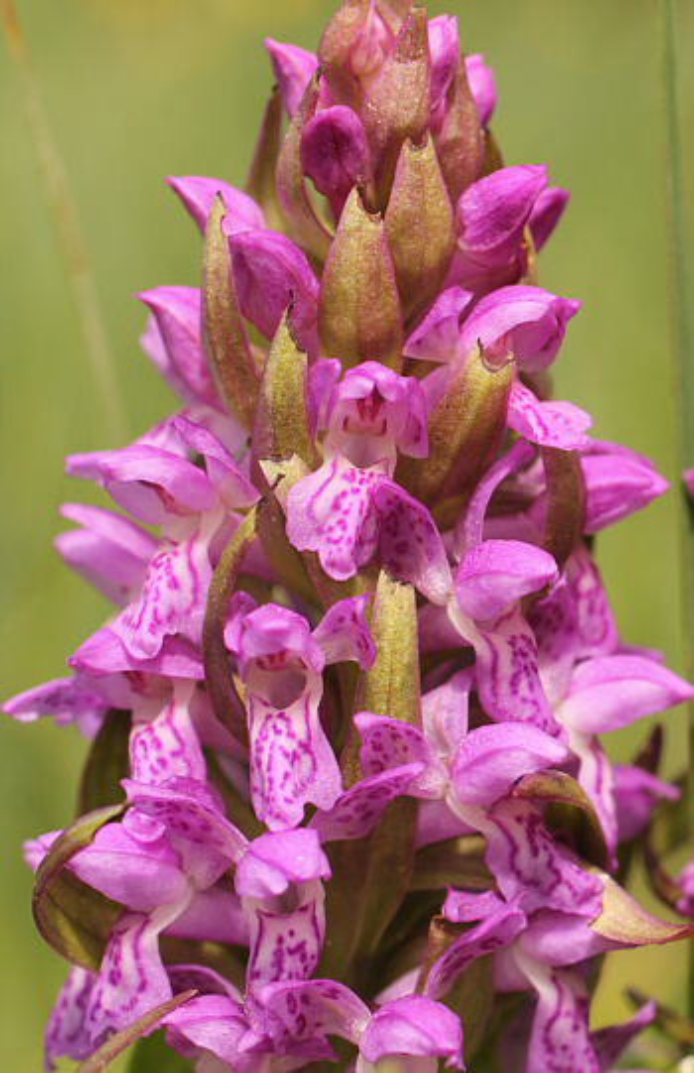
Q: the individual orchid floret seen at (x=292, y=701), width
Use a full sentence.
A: The width of the individual orchid floret seen at (x=292, y=701) is 0.8 centimeters.
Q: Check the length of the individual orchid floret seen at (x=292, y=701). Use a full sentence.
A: The longest measurement of the individual orchid floret seen at (x=292, y=701) is around 1.4 centimeters.
